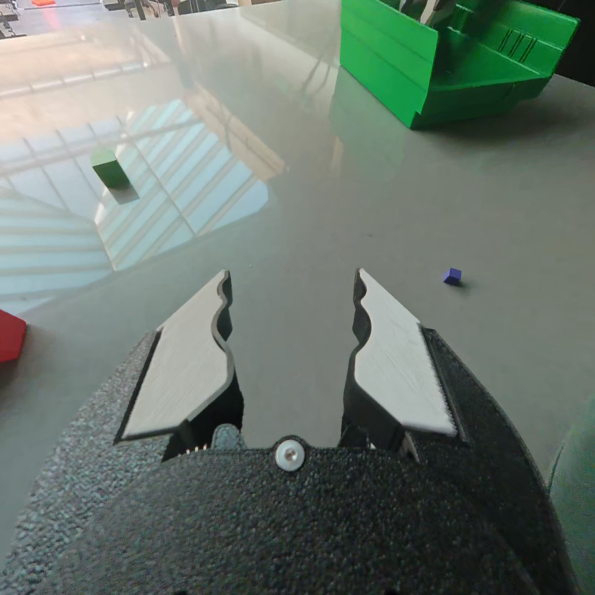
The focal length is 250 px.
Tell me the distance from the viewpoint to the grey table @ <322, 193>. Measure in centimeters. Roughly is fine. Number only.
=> 29
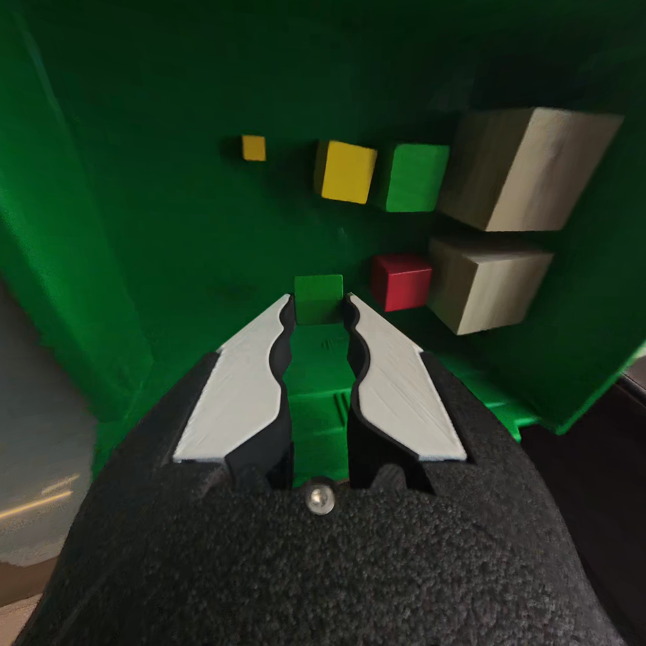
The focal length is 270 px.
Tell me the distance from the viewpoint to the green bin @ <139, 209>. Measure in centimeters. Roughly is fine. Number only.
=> 14
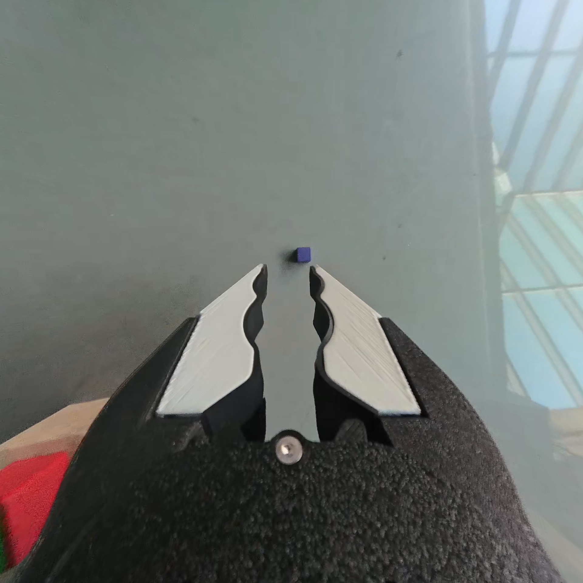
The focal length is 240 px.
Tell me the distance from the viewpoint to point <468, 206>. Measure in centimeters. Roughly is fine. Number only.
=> 20
